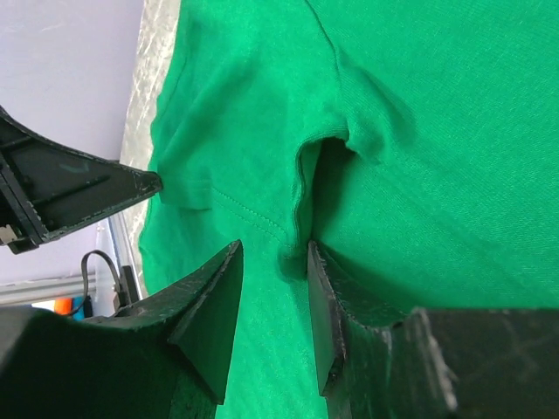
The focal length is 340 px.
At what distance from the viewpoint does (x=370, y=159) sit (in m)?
0.120

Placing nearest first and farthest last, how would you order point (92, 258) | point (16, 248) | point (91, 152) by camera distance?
point (16, 248) → point (91, 152) → point (92, 258)

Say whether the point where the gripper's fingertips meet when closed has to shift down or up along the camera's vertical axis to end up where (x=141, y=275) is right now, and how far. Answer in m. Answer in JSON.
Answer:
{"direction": "down", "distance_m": 0.063}

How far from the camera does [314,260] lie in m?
0.119

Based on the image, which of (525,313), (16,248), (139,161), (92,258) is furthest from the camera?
(92,258)

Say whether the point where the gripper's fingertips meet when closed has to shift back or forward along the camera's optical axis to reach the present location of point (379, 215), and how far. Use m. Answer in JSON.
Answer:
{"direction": "back", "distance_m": 0.028}

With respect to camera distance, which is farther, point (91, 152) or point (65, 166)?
point (91, 152)

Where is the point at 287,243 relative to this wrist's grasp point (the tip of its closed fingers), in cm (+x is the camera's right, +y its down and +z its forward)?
(0.6, -0.3, 0.3)

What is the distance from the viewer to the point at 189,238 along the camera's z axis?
0.267 metres

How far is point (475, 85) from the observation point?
0.092 m

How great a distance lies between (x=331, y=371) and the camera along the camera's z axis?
0.076 meters

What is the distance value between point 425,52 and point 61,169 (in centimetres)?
22.5

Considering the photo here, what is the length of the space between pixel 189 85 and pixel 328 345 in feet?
0.732

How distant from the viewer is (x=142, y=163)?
15.35 inches

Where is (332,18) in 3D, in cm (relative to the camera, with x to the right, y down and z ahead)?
(1.8, -7.3, 13.2)

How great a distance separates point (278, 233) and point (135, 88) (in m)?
0.343

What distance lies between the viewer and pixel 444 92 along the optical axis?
9.9cm

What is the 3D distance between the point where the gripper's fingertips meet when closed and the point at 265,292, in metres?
0.041

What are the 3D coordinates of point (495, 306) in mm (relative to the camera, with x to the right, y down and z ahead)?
(59, 28, 96)

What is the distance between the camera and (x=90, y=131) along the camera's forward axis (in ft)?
1.602

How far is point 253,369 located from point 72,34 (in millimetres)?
425

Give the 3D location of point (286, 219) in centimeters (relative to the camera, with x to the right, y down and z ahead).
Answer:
(0.0, 0.5, 15.2)

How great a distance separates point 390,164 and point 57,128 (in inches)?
19.84

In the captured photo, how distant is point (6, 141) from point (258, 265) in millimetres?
174

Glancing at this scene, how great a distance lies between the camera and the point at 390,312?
0.248ft

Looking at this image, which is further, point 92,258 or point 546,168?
point 92,258

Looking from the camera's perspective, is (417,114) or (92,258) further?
(92,258)
